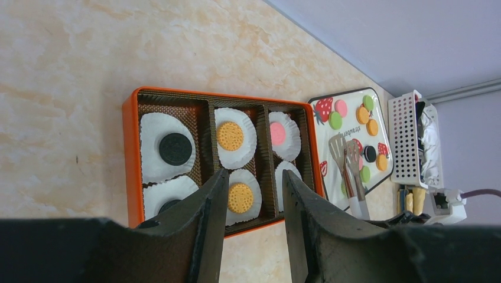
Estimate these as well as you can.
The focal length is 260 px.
Coming at the black disc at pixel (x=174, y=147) from the side nearest the gripper: is that from the left or right in the image?
A: left
B: right
B
Would light from a torch held at the black disc have to travel right or left across the picture to reach the pink cookie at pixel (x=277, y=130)?
A: right
B: left
A
Would packing the pink cookie away shrink the tally of items right of the gripper in the camera's view?
A: no
B: yes
B
